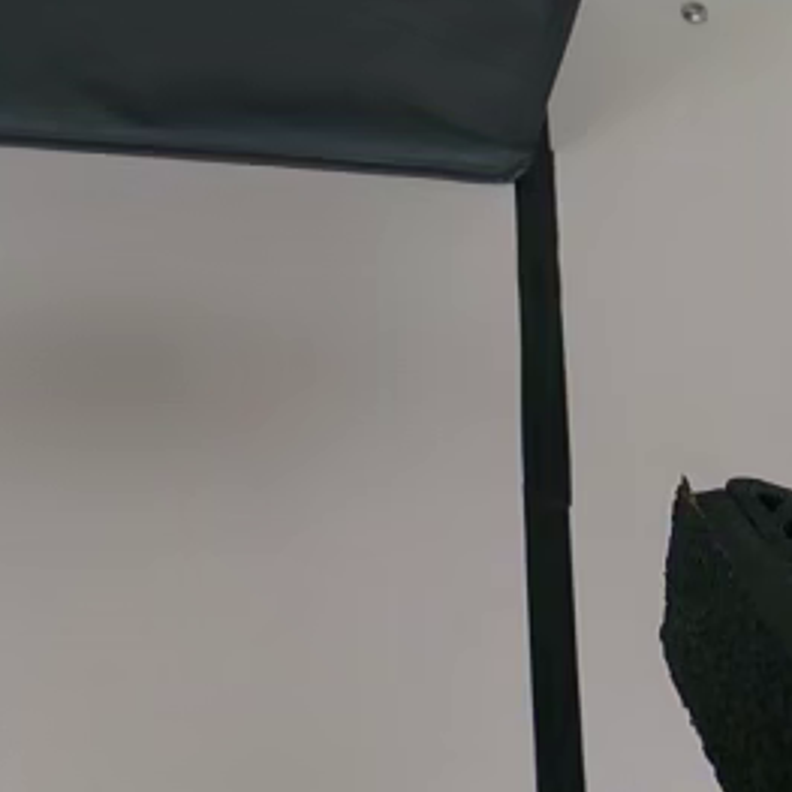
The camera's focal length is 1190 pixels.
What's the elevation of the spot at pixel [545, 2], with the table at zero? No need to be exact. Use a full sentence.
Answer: Measured up from the table, the spot at pixel [545, 2] is at 4 inches.
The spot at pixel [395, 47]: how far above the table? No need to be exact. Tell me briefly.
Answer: The spot at pixel [395, 47] is 3 inches above the table.
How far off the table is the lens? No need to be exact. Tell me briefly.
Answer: The camera is 17 inches above the table.
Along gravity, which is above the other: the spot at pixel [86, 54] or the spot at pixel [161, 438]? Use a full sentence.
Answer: Of the spot at pixel [86, 54] and the spot at pixel [161, 438], the spot at pixel [86, 54] is higher.
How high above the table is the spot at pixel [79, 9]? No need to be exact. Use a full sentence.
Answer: Relative to the table, the height of the spot at pixel [79, 9] is 3 inches.
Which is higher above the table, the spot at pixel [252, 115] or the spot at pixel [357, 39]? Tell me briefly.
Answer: The one that's higher is the spot at pixel [357, 39].
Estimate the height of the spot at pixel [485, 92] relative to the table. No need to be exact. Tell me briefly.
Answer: The spot at pixel [485, 92] is 2 inches above the table.
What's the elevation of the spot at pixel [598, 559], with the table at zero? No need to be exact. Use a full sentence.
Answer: Measured up from the table, the spot at pixel [598, 559] is at 0 inches.
